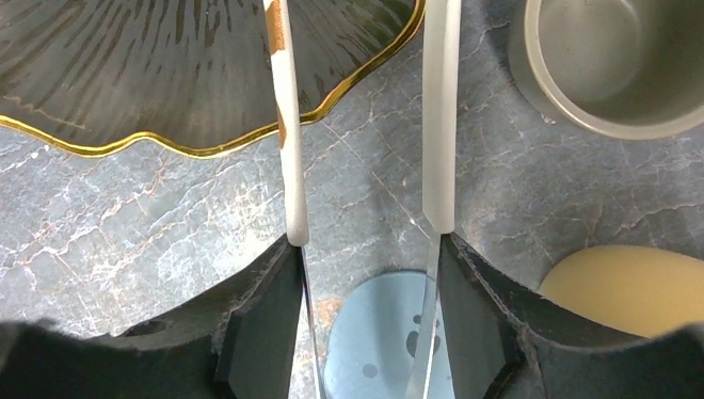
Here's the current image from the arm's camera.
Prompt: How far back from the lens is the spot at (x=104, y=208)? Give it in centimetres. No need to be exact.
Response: Around 22cm.

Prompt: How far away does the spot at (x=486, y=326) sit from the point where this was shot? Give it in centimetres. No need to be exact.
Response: The spot at (x=486, y=326) sits about 9cm away.

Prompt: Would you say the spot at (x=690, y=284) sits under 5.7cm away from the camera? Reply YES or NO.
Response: NO

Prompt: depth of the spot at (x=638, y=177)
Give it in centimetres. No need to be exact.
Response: Looks like 18cm.

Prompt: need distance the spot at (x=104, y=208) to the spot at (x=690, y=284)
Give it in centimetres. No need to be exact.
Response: About 23cm, straight-line.

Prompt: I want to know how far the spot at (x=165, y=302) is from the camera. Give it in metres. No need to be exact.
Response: It's about 0.22m away.

